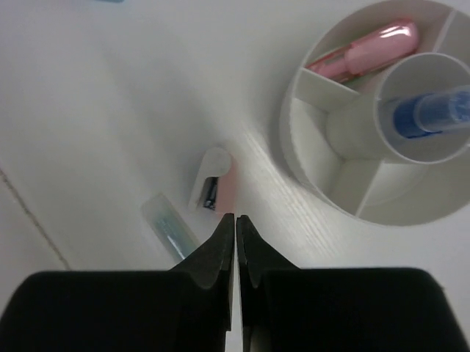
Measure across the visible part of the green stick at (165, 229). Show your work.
Physical size: about 3.0 cm
Opposite edges: (157, 236), (181, 217)
Size in the image = sqrt((181 - 157)^2 + (236 - 217)^2) = 31 px
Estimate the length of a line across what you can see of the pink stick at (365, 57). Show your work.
Physical size: about 2.5 cm
Opposite edges: (357, 39), (372, 70)
Size in the image = sqrt((372 - 357)^2 + (70 - 39)^2) = 34 px
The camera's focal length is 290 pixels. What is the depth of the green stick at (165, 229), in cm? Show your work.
Distance from the camera = focal length * physical size / size in the image = 290 * 3.0 / 31 = 28.1 cm
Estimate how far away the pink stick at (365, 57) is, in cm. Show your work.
Distance from the camera = focal length * physical size / size in the image = 290 * 2.5 / 34 = 21.3 cm
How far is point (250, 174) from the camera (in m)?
0.283
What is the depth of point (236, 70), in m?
0.275
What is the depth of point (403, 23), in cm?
19.7
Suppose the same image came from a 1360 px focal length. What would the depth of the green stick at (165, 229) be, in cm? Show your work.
Distance from the camera = focal length * physical size / size in the image = 1360 * 3.0 / 31 = 131.6 cm
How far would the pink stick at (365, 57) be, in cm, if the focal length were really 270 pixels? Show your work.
Distance from the camera = focal length * physical size / size in the image = 270 * 2.5 / 34 = 19.9 cm
